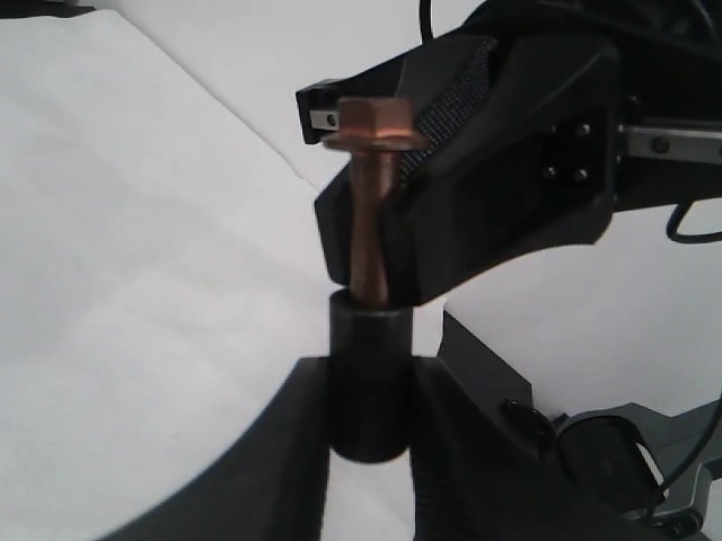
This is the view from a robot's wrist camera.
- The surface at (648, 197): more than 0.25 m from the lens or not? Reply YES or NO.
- NO
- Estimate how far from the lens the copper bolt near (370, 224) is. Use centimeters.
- 10.6 cm
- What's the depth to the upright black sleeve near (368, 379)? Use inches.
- 4.2 in
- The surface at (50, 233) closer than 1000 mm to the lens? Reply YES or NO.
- YES
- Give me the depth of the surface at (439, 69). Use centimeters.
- 14.2 cm
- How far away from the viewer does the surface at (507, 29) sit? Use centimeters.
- 14.7 cm
